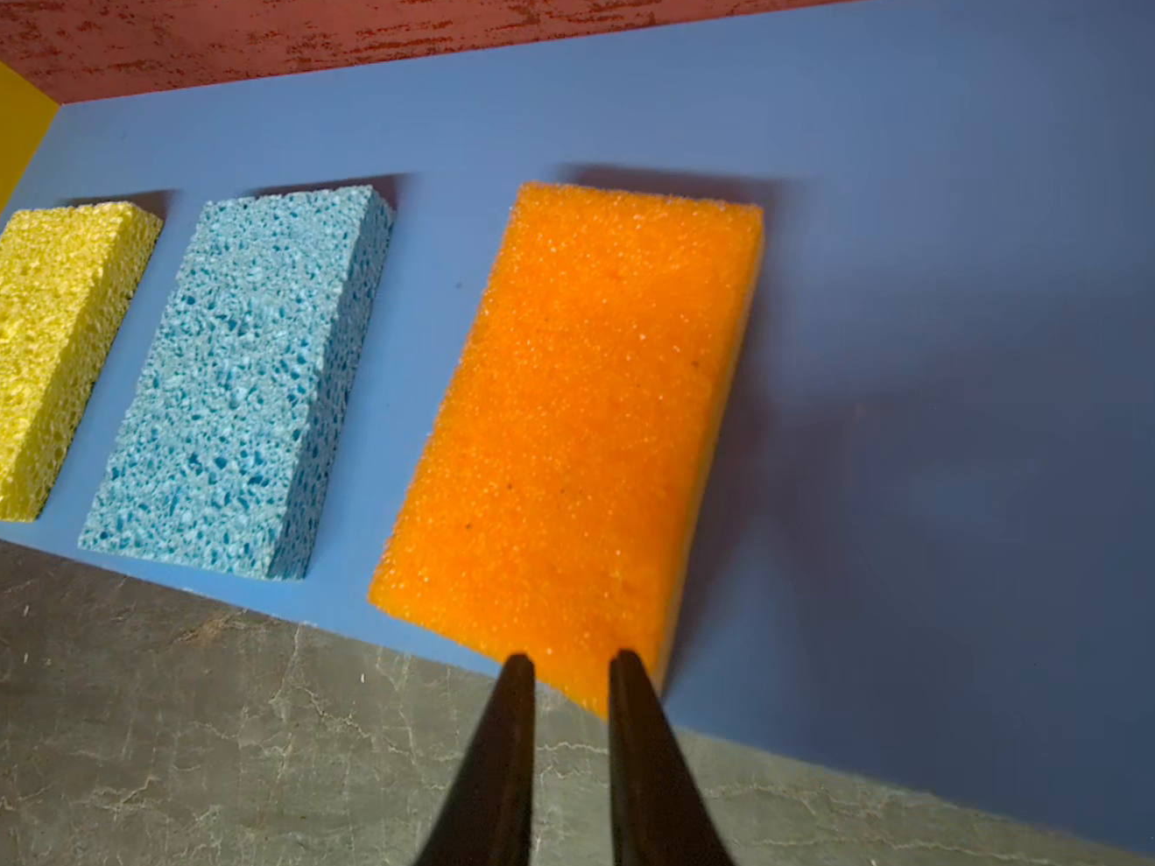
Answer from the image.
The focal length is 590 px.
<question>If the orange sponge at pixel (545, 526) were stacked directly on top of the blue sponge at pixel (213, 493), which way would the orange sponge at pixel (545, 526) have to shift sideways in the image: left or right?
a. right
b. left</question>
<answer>b. left</answer>
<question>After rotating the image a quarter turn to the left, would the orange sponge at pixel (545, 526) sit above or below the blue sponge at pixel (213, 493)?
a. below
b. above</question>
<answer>b. above</answer>
